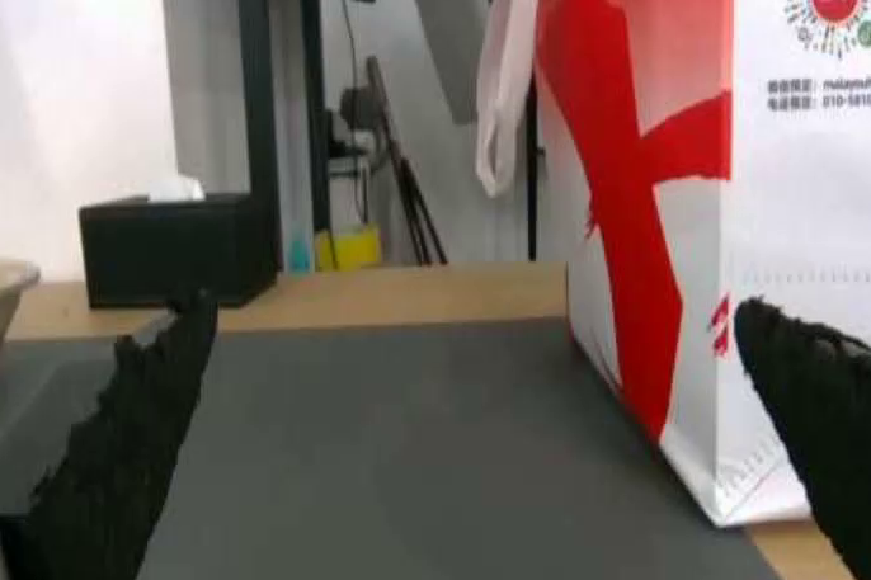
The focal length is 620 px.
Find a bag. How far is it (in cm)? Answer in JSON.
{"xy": [733, 22], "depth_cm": 28.0}
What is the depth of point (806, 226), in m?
0.283
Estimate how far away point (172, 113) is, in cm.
86.9
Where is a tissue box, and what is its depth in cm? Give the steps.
Location: (152, 253)
Opposite edges: (84, 252), (277, 250)
Apparent size = sqrt((277 - 84)**2 + (252 - 250)**2) = 193 px
Actual size ~ 22.3 cm
Depth = focal length * actual size / apparent size = 620 * 22.3 / 193 = 71.6 cm
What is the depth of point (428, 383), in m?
0.490
